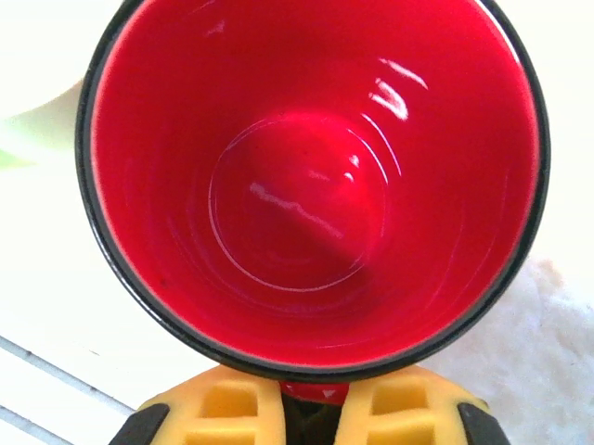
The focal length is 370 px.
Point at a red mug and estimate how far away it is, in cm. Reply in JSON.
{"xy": [314, 175], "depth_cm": 13.0}
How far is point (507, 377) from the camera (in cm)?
21.7
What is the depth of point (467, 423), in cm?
5.7
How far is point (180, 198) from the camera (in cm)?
10.7
